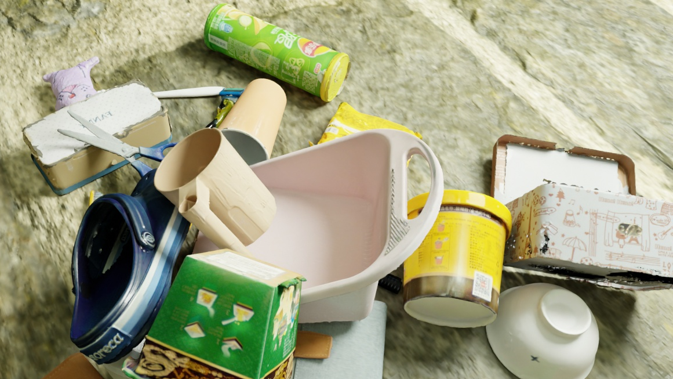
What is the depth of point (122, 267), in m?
0.47
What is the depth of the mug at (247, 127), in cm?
69.6
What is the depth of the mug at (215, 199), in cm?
53.4
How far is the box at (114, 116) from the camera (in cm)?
67.8
